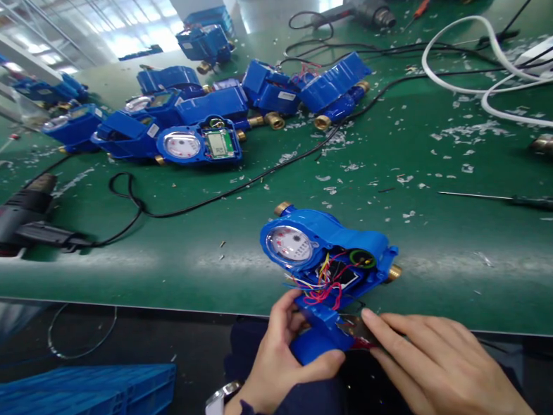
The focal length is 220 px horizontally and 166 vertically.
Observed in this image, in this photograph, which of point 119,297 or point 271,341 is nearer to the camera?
point 271,341

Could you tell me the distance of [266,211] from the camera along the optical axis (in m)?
0.386

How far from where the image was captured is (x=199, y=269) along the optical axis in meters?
0.357

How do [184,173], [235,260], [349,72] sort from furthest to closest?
[184,173]
[349,72]
[235,260]

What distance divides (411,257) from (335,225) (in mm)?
133

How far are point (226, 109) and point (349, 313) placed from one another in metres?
0.491

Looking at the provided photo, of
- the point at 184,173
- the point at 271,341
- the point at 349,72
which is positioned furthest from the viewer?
the point at 184,173

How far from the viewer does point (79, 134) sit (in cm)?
56.7

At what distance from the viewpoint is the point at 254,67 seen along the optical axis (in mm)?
412

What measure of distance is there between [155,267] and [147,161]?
0.347 m

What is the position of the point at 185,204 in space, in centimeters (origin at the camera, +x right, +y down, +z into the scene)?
(-17.9, -0.8, 44.4)

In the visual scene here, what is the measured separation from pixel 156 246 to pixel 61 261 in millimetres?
214

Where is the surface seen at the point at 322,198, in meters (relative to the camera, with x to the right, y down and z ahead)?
(0.078, -0.022, 0.371)

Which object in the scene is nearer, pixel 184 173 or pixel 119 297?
pixel 119 297

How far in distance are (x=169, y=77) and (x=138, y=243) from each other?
52.8 cm

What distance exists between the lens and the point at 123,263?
0.404 metres

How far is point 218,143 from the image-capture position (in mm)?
402

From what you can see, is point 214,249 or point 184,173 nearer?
point 214,249

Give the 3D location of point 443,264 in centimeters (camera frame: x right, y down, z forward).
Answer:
(21.7, 9.7, 27.3)

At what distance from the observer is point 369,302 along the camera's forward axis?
273 millimetres

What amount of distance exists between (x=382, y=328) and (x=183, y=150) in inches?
17.74

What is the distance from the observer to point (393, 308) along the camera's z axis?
26.2cm

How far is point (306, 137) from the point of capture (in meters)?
0.458
